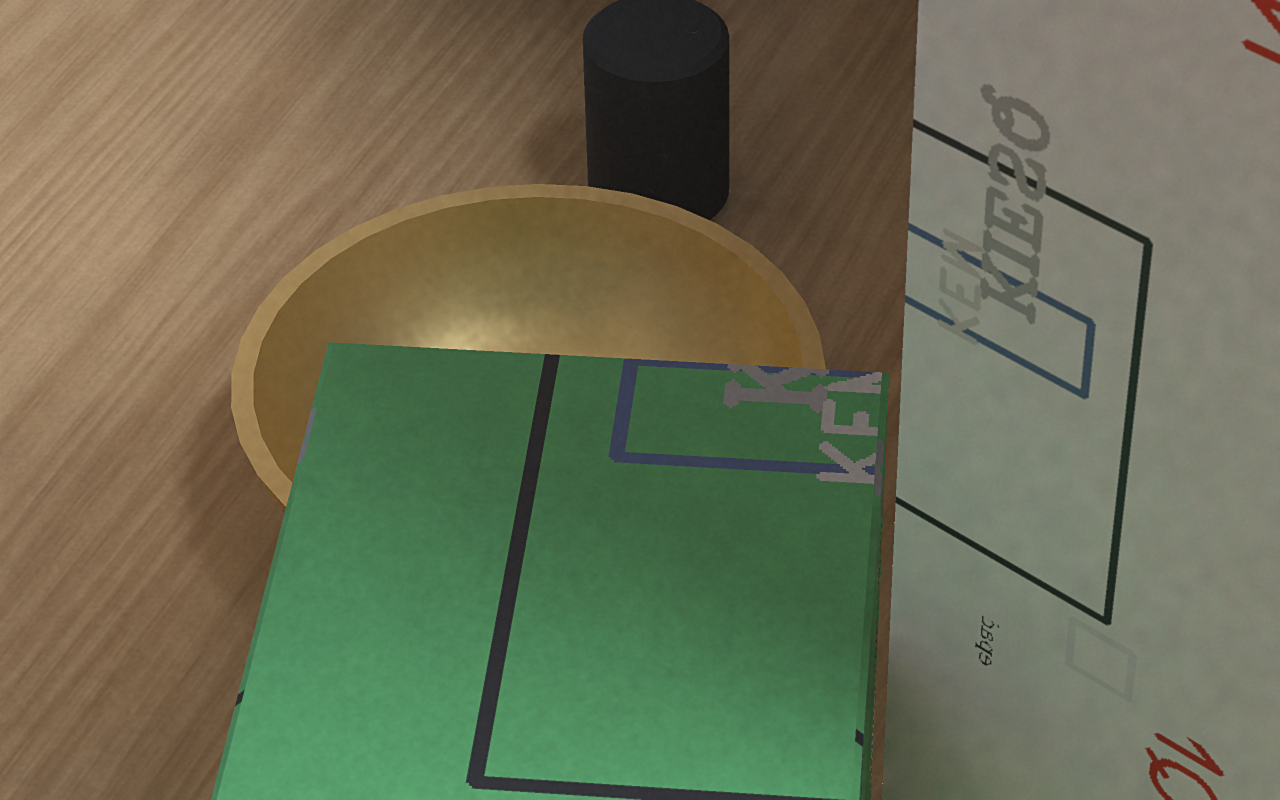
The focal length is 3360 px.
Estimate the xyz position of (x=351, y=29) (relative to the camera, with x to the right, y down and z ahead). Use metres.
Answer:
(-0.048, -0.062, 0.557)

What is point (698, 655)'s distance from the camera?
345 millimetres

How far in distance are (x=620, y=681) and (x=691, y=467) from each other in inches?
1.28

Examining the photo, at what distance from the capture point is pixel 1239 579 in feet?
0.994

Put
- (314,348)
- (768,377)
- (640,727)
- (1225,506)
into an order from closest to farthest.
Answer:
(1225,506) → (640,727) → (768,377) → (314,348)

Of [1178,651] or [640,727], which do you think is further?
[640,727]

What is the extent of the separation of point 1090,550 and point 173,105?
263mm

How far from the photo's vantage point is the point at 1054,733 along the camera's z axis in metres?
0.335

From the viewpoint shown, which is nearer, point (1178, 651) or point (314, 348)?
point (1178, 651)

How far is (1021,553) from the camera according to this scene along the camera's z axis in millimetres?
323

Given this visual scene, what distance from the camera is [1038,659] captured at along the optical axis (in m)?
0.330

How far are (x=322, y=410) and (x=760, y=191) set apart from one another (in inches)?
6.42

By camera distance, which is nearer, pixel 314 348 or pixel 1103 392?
pixel 1103 392

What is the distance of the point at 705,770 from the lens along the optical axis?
334 millimetres

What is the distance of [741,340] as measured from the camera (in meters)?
0.476

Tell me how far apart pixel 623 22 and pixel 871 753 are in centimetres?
14.3

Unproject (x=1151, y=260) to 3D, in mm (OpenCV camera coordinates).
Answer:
(44, -12, 289)

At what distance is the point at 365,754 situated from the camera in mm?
336

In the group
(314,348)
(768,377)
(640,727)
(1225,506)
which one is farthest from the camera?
(314,348)

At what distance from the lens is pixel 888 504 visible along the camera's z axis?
47.2 centimetres

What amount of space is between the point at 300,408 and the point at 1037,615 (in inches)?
6.59

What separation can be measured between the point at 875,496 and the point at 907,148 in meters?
0.177

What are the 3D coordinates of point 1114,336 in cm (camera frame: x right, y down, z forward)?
(4.2, -0.6, 29.7)
